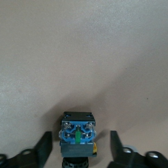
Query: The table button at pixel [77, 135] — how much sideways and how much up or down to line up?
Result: Left 0.1 cm, then up 1.8 cm.
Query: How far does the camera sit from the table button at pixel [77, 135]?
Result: 13.0 cm.
